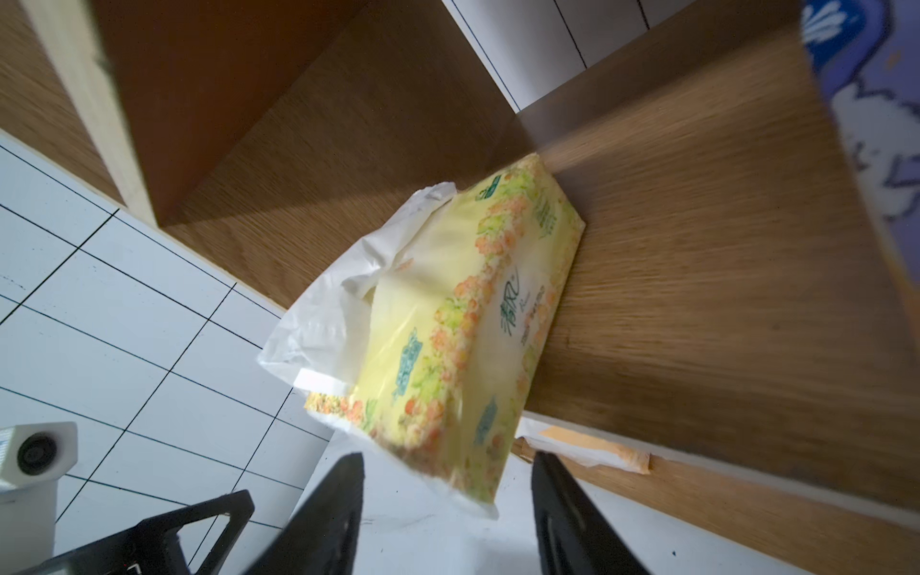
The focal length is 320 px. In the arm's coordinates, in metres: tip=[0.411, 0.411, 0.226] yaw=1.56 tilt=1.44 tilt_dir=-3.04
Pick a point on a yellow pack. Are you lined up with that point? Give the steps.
Yellow pack: pixel (449, 323)
Where the gripper would land if it went straight down: (451, 471)
Error right in the image ≈ 0.016 m
Error up in the image ≈ 0.033 m
Image right, in the arm's axes = (cos(yaw), sin(yaw)) = (cos(1.56), sin(1.56)) = (0.011, 1.000)
Image up, in the arm's axes = (-sin(yaw), cos(yaw)) = (-1.000, 0.011)
Move = error right × image right + error up × image up = 0.016 × (0.011, 1.000) + 0.033 × (-1.000, 0.011) = (-0.033, 0.016) m
New position = tip + move = (0.411, 0.411) + (-0.033, 0.016) = (0.378, 0.427) m
Length of the move = √((-0.033)² + 0.016²) = 0.037 m
Lined up (within 0.02 m)? 0.037 ≥ 0.02, so no
